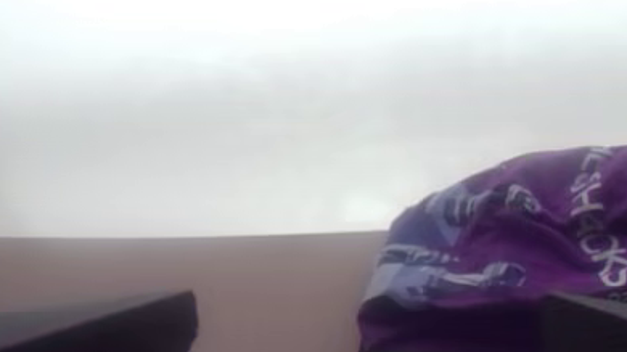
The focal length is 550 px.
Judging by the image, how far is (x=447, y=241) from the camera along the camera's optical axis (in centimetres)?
39.5

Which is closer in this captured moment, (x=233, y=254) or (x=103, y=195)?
(x=233, y=254)

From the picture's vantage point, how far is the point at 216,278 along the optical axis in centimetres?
57.8

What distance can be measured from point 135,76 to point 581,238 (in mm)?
514

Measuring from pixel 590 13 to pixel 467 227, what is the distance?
11.72 inches

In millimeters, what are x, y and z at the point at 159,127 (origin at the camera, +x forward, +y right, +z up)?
(677, -194, 60)

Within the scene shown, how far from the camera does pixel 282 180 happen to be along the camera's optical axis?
708 mm

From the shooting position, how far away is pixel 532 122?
0.61 meters

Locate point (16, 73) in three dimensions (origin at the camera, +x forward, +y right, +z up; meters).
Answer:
(0.646, -0.395, 0.132)

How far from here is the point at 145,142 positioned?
69.4 centimetres

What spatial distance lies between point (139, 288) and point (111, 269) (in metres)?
0.05

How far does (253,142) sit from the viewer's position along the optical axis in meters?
0.68

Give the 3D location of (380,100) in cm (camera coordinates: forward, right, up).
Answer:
(61.6, 7.5, 8.5)

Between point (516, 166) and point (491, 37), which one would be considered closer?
point (516, 166)

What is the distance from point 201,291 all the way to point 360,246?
175 mm

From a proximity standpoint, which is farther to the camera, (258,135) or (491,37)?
(258,135)

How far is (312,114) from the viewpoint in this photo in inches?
25.13

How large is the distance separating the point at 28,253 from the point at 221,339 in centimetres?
32.9

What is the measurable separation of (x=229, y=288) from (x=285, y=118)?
0.684 ft

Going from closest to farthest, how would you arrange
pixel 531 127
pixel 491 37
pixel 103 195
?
pixel 491 37
pixel 531 127
pixel 103 195

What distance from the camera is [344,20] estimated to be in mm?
556

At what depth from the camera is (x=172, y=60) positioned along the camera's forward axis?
24.04 inches

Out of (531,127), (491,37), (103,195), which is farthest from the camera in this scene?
(103,195)
